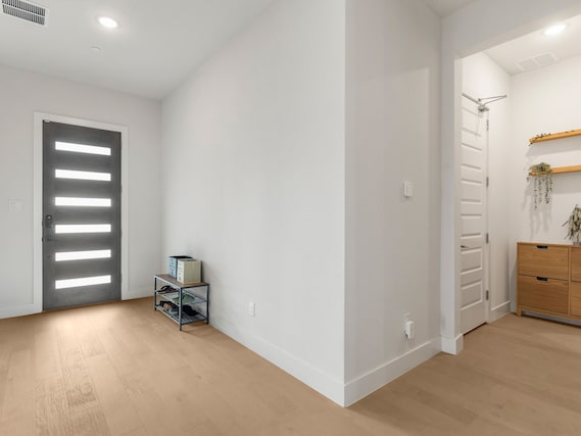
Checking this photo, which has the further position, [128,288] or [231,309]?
[128,288]

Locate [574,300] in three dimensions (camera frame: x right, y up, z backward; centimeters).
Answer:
(305, -89, -364)

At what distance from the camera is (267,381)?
2372 mm

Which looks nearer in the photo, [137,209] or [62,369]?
[62,369]

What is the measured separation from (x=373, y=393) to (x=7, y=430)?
7.18 ft

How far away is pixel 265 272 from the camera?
2.79 metres

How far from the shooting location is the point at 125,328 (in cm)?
342

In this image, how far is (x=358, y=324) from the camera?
2.20 meters

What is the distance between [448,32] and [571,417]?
3.01 meters

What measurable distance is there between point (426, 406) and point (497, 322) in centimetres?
232

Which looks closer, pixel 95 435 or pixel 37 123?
pixel 95 435

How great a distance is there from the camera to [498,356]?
2864 millimetres

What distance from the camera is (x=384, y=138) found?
2409 millimetres

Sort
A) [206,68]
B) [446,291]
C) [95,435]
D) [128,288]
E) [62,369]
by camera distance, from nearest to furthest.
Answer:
[95,435] → [62,369] → [446,291] → [206,68] → [128,288]

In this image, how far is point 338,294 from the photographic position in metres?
2.15

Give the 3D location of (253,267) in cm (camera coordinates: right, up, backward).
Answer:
(-34, -44, -293)

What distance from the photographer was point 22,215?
3.82 meters

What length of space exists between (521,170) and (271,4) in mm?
3668

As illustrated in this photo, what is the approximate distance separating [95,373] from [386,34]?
132 inches

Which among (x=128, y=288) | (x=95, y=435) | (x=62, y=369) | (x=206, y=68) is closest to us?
(x=95, y=435)

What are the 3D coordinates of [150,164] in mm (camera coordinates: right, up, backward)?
(-2109, 798, -4817)

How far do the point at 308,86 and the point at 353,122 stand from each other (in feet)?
1.57

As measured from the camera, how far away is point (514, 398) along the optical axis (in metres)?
2.20
